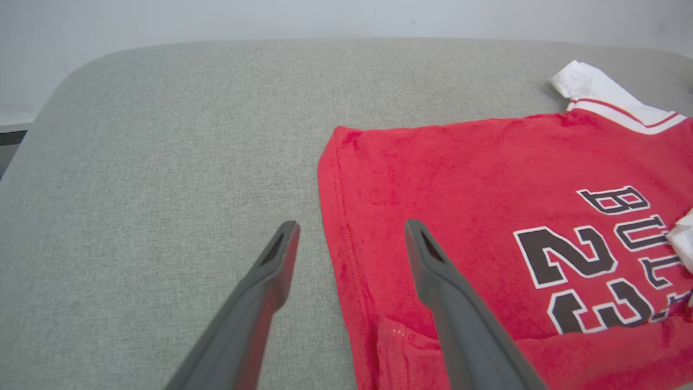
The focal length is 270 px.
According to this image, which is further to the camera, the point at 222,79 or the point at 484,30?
the point at 484,30

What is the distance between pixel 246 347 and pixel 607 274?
259mm

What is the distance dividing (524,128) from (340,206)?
200 mm

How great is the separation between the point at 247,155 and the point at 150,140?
0.309 feet

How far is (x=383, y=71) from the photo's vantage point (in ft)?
0.985

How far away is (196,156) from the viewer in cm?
22.5

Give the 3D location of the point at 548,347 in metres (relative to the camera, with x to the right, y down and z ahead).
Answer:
(0.122, 0.087, 0.157)

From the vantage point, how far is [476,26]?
2.029 ft

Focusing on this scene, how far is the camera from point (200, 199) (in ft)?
0.669

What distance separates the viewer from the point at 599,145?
0.832 feet

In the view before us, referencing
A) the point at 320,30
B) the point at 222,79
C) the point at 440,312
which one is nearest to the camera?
the point at 440,312

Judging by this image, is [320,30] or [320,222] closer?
[320,222]

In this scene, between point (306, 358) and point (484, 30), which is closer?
point (306, 358)

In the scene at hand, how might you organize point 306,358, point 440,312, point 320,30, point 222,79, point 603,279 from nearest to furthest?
point 440,312, point 306,358, point 603,279, point 222,79, point 320,30

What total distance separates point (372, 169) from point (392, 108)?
82mm

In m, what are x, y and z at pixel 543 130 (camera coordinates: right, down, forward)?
(0.190, -0.074, 0.254)

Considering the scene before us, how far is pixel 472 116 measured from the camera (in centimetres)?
26.4

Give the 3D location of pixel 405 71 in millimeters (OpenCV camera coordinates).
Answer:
(65, -155, 302)

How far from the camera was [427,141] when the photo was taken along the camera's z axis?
9.26 inches

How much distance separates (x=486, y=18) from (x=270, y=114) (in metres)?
0.640

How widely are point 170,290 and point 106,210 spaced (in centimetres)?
9.2

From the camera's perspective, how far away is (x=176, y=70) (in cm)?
29.3

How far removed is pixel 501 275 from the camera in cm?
18.7
